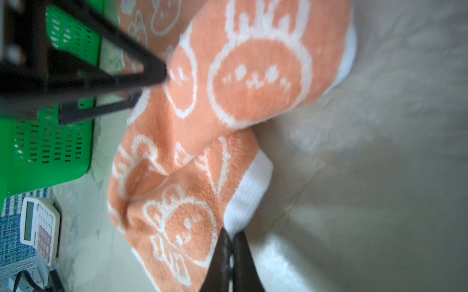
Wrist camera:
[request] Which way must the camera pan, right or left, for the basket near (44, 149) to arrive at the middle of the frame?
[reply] left
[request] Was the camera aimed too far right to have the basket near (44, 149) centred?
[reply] yes
